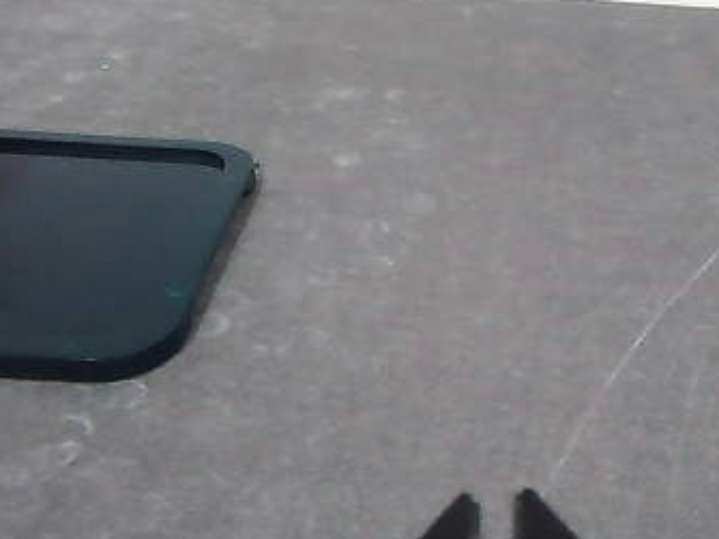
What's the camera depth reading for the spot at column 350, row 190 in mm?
It's roughly 439 mm from the lens.
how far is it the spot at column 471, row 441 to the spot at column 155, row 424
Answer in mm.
About 97 mm apart.
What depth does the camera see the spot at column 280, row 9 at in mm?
Roughly 647 mm.
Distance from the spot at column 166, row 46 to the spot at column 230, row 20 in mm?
Around 58 mm.
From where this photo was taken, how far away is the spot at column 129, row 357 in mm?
The depth is 324 mm.
